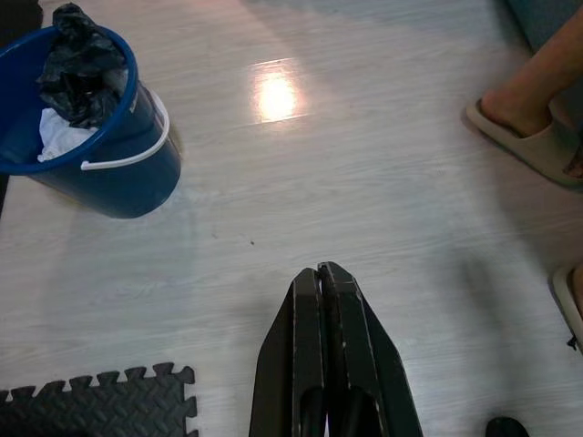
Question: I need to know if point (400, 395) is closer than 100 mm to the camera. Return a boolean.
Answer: true

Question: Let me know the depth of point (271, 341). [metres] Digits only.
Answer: 0.080

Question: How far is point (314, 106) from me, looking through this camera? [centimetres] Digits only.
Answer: 84.2

